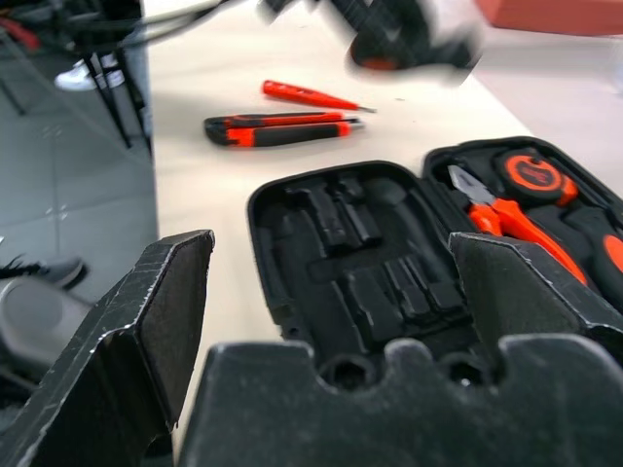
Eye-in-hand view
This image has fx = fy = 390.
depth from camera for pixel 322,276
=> 264 millimetres
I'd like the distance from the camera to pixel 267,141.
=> 352 millimetres
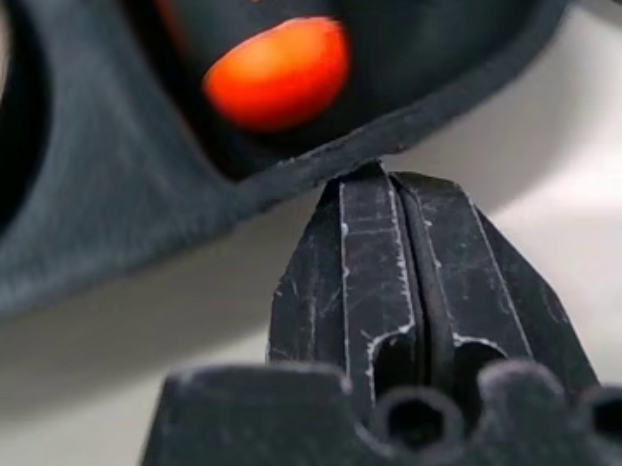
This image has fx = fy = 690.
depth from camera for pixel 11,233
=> 94 millimetres
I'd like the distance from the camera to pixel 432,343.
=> 69 millimetres
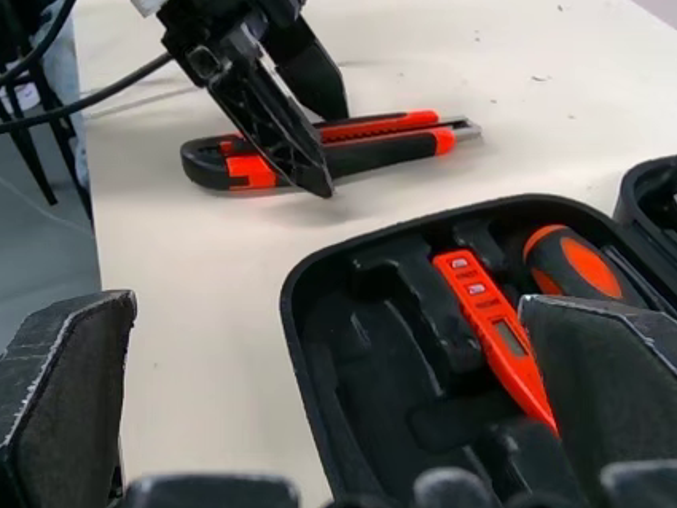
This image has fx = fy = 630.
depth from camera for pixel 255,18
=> 275 millimetres
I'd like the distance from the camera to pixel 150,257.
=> 276 millimetres
